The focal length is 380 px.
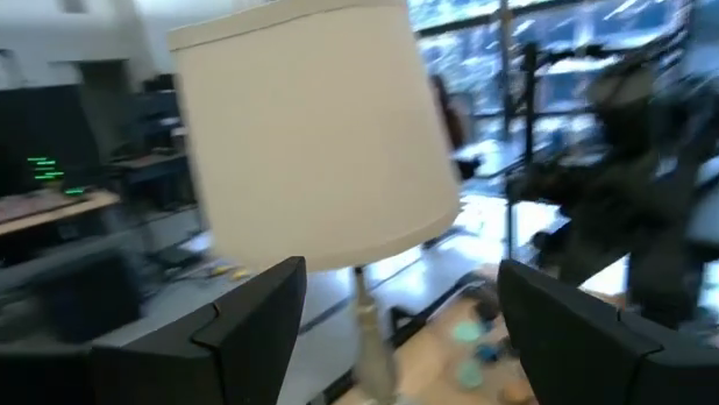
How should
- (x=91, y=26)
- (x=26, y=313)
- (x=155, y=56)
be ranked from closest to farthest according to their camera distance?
(x=26, y=313), (x=91, y=26), (x=155, y=56)

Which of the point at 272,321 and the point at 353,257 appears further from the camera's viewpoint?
the point at 353,257

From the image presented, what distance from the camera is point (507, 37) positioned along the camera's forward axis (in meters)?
3.342

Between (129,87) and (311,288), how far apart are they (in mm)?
2710

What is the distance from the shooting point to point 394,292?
8.308 ft

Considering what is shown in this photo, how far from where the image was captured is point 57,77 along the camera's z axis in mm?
3286

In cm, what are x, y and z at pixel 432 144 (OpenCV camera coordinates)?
(6.3, -5.0, 32.7)

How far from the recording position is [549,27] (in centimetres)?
318.4

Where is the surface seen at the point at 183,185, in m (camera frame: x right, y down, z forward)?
(-1.838, -0.174, 3.948)

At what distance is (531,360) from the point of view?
0.086 metres

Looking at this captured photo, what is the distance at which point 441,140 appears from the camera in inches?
13.45

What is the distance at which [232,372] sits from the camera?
0.063 metres

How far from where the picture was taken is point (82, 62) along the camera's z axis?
11.165 feet

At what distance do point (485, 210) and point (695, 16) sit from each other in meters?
2.822

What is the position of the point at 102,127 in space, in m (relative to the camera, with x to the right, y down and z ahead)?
(-2.354, -0.687, 3.473)

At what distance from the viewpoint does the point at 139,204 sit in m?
3.162

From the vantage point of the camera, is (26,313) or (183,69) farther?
(26,313)

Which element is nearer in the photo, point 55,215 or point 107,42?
point 55,215

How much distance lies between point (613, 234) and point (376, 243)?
0.715 ft

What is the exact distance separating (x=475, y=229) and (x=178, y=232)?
2.861 metres

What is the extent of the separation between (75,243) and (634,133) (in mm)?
3127

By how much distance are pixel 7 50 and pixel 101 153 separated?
1190 mm

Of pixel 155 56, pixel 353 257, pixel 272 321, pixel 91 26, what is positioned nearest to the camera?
pixel 272 321
